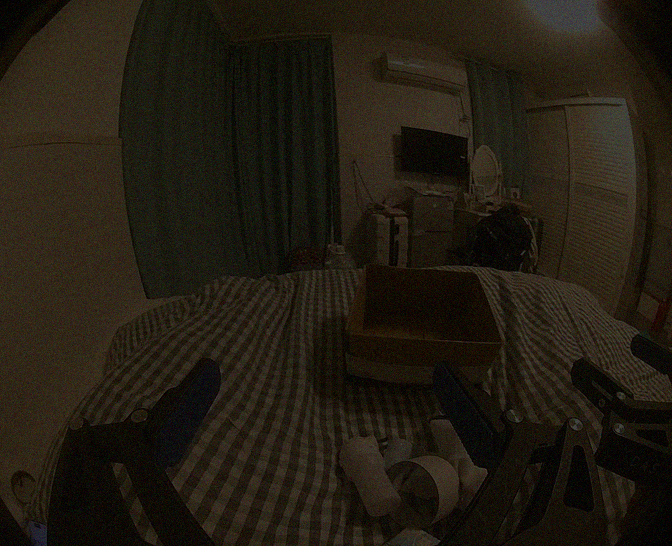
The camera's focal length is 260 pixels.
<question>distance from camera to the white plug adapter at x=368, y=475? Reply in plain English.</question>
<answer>About 20.8 cm.</answer>
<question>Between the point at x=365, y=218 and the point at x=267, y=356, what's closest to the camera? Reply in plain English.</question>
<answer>The point at x=267, y=356, it seems.</answer>
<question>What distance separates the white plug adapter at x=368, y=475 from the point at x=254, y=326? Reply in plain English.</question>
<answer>Roughly 26.8 cm.</answer>
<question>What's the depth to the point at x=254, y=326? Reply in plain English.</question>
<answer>It's roughly 38.8 cm from the lens.</answer>
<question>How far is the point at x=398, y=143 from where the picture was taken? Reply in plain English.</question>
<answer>Around 208.7 cm.</answer>
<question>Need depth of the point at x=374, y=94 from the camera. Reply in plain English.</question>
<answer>It's about 190.3 cm away.</answer>
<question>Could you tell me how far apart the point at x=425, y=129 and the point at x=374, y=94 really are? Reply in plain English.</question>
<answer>Roughly 58.7 cm.</answer>
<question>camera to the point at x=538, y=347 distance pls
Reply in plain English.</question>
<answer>32.3 cm from the camera.</answer>
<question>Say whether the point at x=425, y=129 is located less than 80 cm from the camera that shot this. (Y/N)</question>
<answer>N.</answer>
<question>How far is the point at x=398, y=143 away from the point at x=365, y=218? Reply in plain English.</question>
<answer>Around 81.6 cm.</answer>
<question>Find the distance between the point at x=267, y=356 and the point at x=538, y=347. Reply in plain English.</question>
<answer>Looks like 45.6 cm.</answer>
